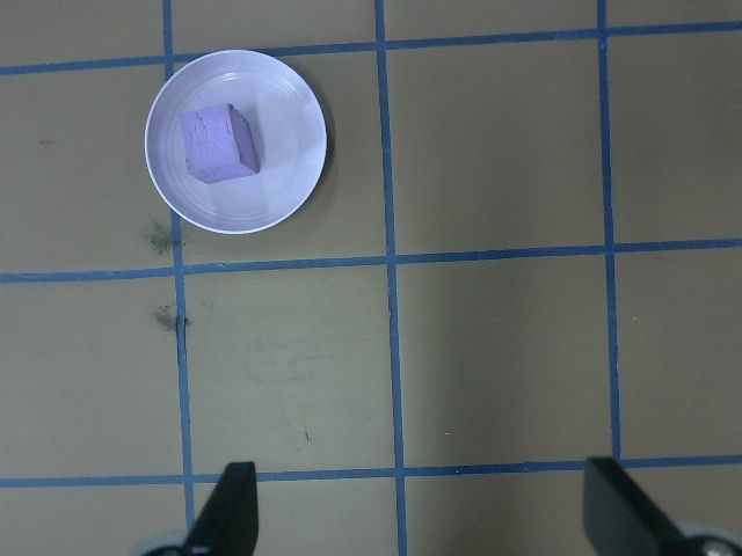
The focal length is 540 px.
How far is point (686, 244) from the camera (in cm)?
58.7
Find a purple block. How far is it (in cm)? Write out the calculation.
Pixel: (215, 132)
Edges: (210, 106), (224, 178)
Size in the image = √((224 - 210)² + (178 - 106)²) = 73 px
True size ≈ 7.3 cm
Distance from the camera = focal length · true size / size in the image = 540 · 7.3 / 73 = 54.0 cm
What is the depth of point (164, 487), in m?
0.610
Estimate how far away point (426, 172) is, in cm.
59.8
